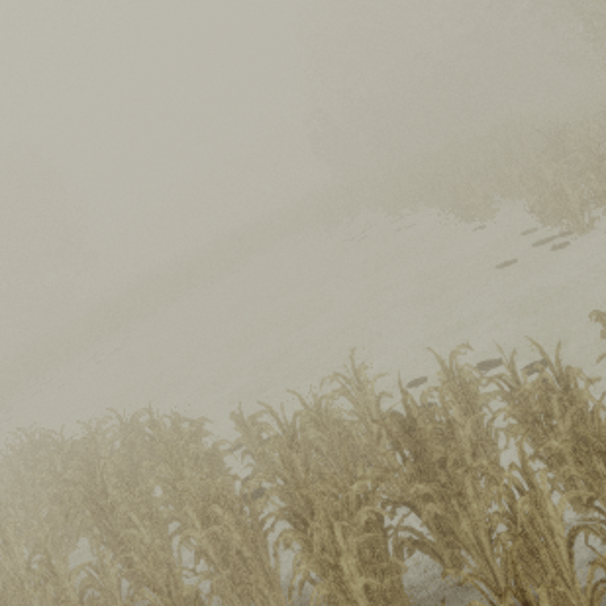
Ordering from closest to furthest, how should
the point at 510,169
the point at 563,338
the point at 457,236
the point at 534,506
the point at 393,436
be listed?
1. the point at 534,506
2. the point at 393,436
3. the point at 563,338
4. the point at 510,169
5. the point at 457,236

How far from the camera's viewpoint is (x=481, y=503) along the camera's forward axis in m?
6.61

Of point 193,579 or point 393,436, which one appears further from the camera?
point 193,579

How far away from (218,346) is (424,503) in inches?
642

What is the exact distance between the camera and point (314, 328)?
19929mm

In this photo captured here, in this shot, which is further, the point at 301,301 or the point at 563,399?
the point at 301,301

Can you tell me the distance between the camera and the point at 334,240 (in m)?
31.0

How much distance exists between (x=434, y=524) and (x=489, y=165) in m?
16.3

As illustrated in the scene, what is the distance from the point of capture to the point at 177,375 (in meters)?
21.9

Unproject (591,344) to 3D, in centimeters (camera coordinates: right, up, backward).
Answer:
(490, -60, -1143)

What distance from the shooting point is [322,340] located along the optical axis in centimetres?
1856

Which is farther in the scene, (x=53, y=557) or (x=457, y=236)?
(x=457, y=236)

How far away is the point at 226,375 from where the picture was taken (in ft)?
64.0

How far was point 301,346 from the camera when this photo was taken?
62.2 feet

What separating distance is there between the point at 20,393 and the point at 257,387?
59.4 feet

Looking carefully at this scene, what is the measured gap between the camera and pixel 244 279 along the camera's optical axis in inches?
1276

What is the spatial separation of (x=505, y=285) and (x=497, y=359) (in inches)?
196

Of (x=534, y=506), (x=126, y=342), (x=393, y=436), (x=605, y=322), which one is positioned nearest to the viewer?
(x=534, y=506)

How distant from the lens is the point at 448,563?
22.5ft
